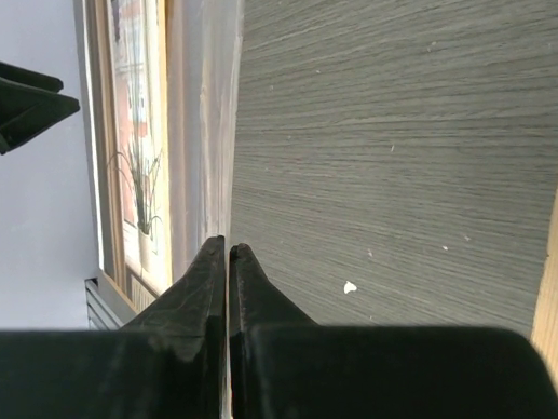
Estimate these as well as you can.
1. At what distance from the camera does the point at column 24, row 323 appear (centimeters)? Roughly is fine. Reply in plain English.
The distance between the lens and the point at column 24, row 323 is 79 centimeters.
2. If I'm looking through this camera, how far away is the point at column 494, row 258 (centimeters)? Roughly is fine. Reply in plain English.
The camera sees the point at column 494, row 258 at a depth of 19 centimeters.
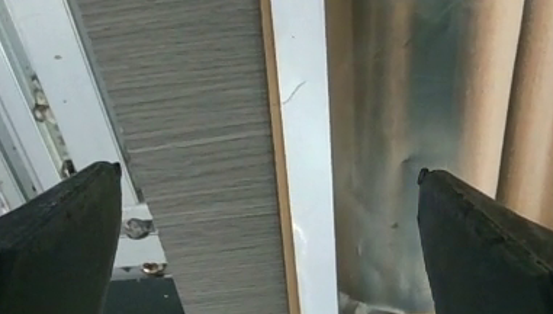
3. At what distance from the camera does the point at column 179, row 71 appear (centimeters)? Roughly is fine. Reply in plain English.
The distance between the lens and the point at column 179, row 71 is 22 centimeters.
4. If I'm looking through this camera, how far away is the point at column 109, row 253 (centimeters)? Roughly is fine. Reply in plain English.
The camera sees the point at column 109, row 253 at a depth of 14 centimeters.
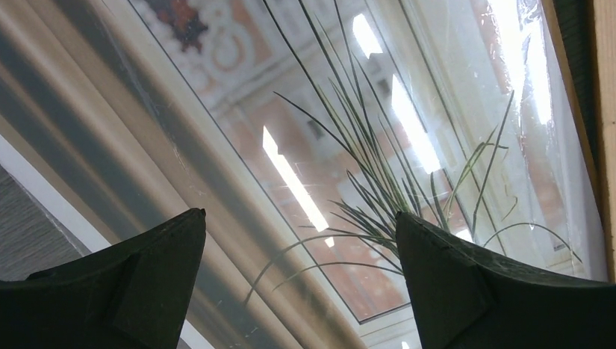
5. At what distance from the camera does the point at column 599, row 184 appear (centimeters)? Roughly is fine. Reply in plain English.
The distance between the lens and the point at column 599, row 184 is 19 centimeters.
6. If I'm looking through this camera, how far away is the point at column 414, row 190 (centimeters)? Roughly is fine. Reply in plain English.
The camera sees the point at column 414, row 190 at a depth of 20 centimeters.
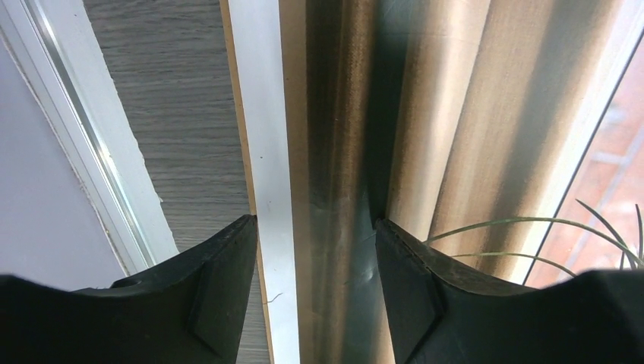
7. At what distance from the camera does the point at column 523, row 160 appear (centimeters)? Roughly is fine. Reply in plain English.
The distance between the lens and the point at column 523, row 160 is 13 centimeters.
8. If I'm looking through this camera, how far away is the point at column 399, row 37 (centimeters)? Roughly is fine. Reply in plain English.
The camera sees the point at column 399, row 37 at a depth of 11 centimeters.
